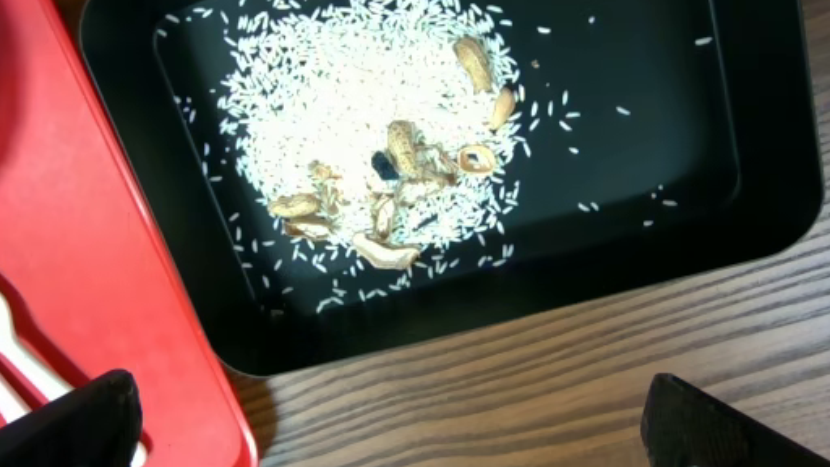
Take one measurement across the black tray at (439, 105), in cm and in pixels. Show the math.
Actual size ~ 27.1 cm
Edges: (136, 173), (801, 25)
Size in the image = sqrt((801 - 136)**2 + (173 - 25)**2) = 681 px
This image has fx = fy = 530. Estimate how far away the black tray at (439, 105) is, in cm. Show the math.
Distance from the camera = focal length * actual size / size in the image = 530 * 27.1 / 681 = 21.1 cm
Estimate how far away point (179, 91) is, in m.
0.258
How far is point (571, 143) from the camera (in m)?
0.244
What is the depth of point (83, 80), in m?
0.251
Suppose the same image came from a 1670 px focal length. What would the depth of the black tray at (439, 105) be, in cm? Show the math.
Distance from the camera = focal length * actual size / size in the image = 1670 * 27.1 / 681 = 66.5 cm
